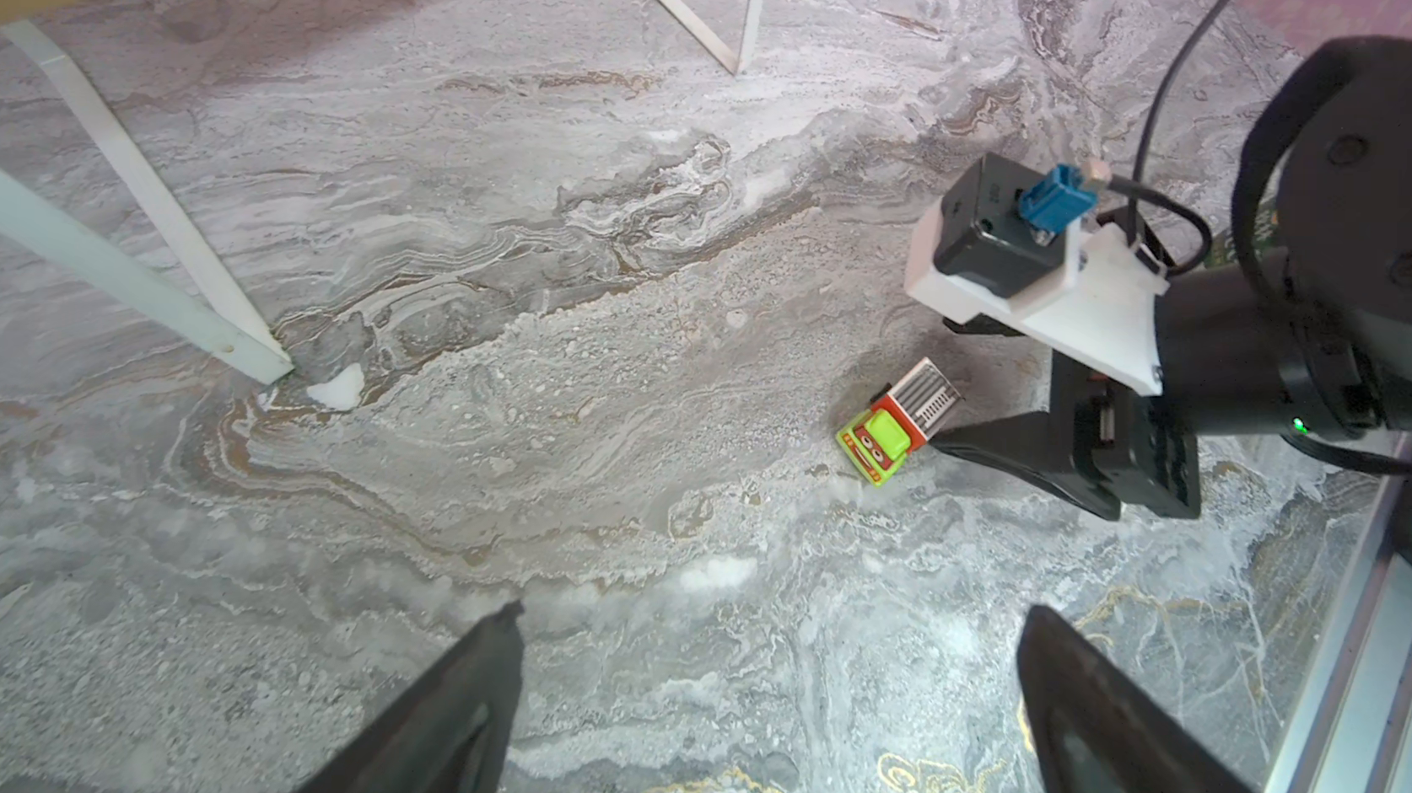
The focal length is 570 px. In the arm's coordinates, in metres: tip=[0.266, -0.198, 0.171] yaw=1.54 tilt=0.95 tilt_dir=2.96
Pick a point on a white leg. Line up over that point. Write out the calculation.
White leg: pixel (144, 286)
Spot straight below the gripper: (694, 624)
Error right in the picture ≈ -0.180 m
Error up in the picture ≈ 0.089 m
Picture right, in the arm's axes = (cos(yaw), sin(yaw)) = (cos(1.54), sin(1.54)) = (0.031, 1.000)
Picture up, in the arm's axes = (-sin(yaw), cos(yaw)) = (-1.000, 0.031)
Move = error right × picture right + error up × picture up = -0.180 × (0.031, 1.000) + 0.089 × (-1.000, 0.031) = (-0.095, -0.177) m
Target = tip + move = (0.266, -0.198) + (-0.095, -0.177) = (0.171, -0.375) m
Distance to move = √((-0.095)² + (-0.177)²) = 0.201 m
Lined up before the move (within 0.02 m)? 0.201 ≥ 0.02, so no
